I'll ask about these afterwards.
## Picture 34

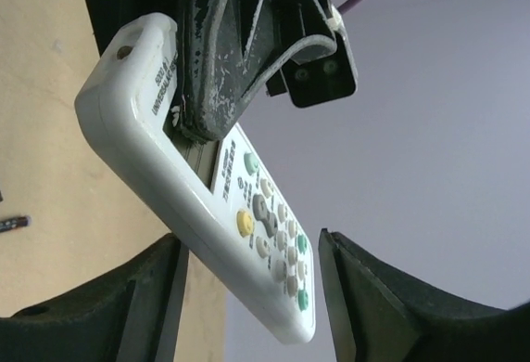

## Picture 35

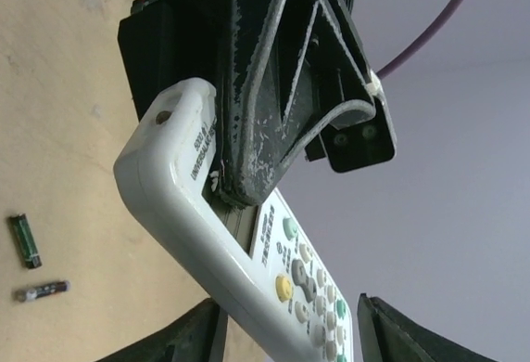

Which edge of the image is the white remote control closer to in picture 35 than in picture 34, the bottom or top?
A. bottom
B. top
A. bottom
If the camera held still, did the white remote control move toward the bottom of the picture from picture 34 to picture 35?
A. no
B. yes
B. yes
